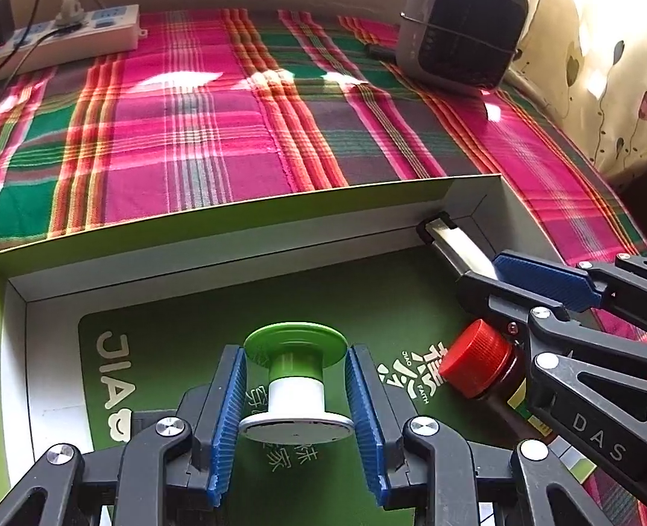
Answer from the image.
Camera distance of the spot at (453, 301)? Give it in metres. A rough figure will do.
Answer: It's 0.17 m away.
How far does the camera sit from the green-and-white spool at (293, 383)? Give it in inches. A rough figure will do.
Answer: The depth is 4 in.
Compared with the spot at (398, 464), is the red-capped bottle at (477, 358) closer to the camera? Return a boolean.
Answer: False
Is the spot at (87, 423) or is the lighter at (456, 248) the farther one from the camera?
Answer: It's the lighter at (456, 248).
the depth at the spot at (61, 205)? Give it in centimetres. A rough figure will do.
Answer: It's about 15 cm away.
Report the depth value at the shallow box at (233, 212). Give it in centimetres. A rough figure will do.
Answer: 13 cm or so.
